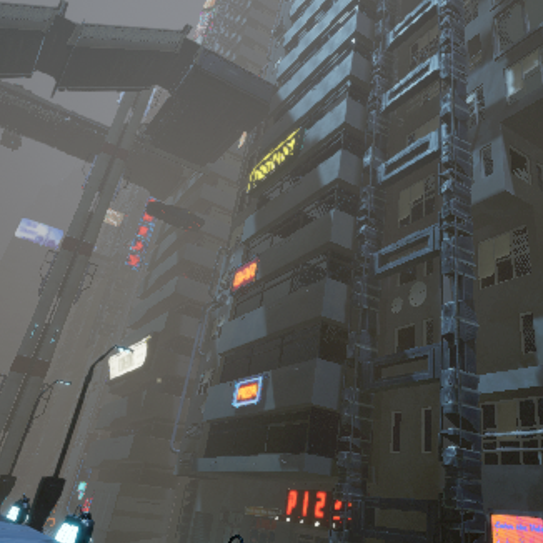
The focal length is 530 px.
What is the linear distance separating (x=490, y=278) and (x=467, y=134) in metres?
5.37

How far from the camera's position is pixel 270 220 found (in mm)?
26681

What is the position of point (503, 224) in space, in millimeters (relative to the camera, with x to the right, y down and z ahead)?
(8652, -1806, 18918)

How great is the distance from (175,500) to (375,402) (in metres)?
26.0

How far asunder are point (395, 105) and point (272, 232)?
8864 mm

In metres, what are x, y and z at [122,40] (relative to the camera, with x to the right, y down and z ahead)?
(-8.63, -13.59, 30.49)

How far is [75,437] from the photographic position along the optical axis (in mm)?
74613

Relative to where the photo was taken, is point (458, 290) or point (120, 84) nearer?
point (458, 290)

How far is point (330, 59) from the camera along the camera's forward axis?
89.7ft

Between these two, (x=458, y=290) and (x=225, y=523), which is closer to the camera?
(x=458, y=290)

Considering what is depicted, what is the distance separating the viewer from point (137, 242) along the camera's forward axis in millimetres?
56484

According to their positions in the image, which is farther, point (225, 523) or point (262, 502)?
point (225, 523)

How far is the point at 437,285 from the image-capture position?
62.4 ft

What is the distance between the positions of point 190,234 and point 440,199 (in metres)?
31.2

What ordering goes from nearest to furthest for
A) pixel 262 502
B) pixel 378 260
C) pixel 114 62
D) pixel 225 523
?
pixel 378 260 → pixel 262 502 → pixel 225 523 → pixel 114 62

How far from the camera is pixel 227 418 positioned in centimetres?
2423

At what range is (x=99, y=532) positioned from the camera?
1576 inches

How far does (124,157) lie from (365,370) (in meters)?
34.9

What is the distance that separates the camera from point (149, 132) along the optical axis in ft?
136

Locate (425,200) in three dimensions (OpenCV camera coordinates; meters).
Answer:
(6.40, -2.99, 21.25)

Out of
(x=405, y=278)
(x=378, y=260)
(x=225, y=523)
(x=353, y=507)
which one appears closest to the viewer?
(x=353, y=507)

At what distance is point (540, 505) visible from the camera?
1358 centimetres

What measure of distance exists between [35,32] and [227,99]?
37.2 ft
